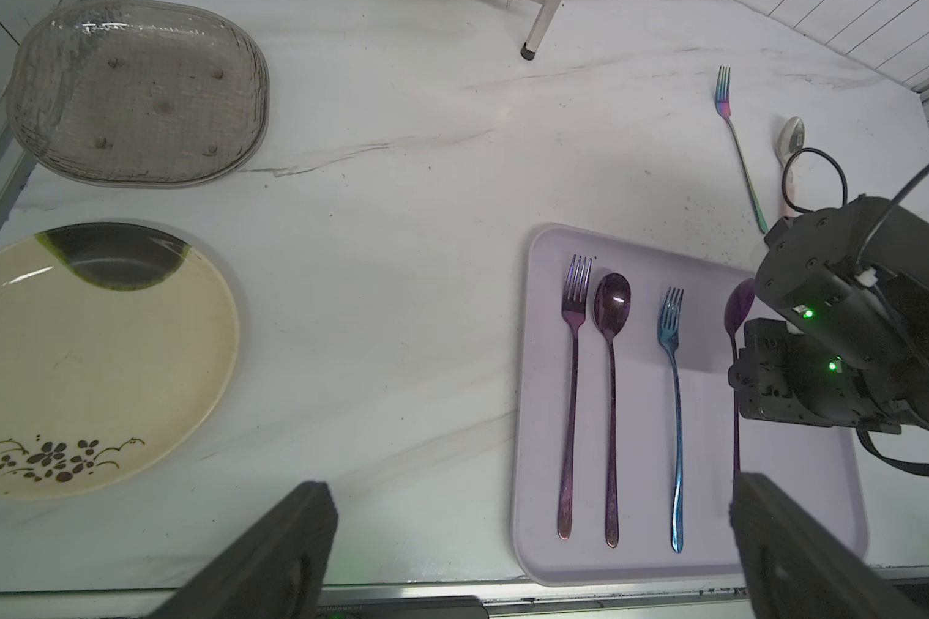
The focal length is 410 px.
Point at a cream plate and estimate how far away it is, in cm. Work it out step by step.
Location: (73, 350)
Opposite edges: (73, 226), (73, 494)
Apparent size = 494 − 226 = 268 px
True size ≈ 14.9 cm
Distance from the camera = focal length × true size ÷ apparent size = 410 × 14.9 ÷ 268 = 22.8 cm
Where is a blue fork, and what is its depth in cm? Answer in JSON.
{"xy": [669, 314], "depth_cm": 41.1}
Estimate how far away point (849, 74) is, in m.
0.69
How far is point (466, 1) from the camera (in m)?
0.44
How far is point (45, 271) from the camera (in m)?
0.25
